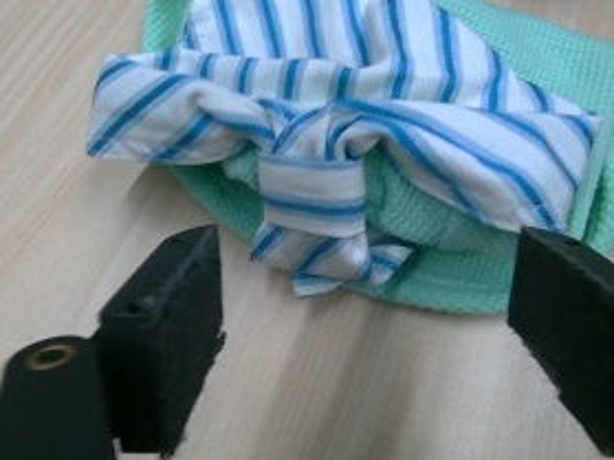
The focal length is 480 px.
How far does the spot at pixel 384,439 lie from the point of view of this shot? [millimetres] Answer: 133 mm
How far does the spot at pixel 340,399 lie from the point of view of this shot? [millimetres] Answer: 137 mm
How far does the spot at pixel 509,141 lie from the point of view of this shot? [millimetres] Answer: 109 mm
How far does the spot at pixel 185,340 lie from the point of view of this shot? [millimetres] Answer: 80 mm
